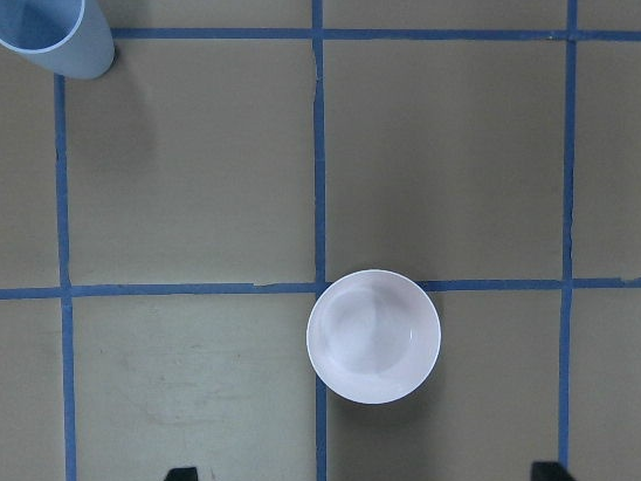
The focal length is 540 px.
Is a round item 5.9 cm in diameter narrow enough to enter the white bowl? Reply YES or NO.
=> YES
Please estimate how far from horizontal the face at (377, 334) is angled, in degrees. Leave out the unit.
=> 2
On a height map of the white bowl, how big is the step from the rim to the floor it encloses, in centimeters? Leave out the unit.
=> 3.9
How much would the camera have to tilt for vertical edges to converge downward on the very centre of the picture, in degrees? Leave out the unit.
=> 3
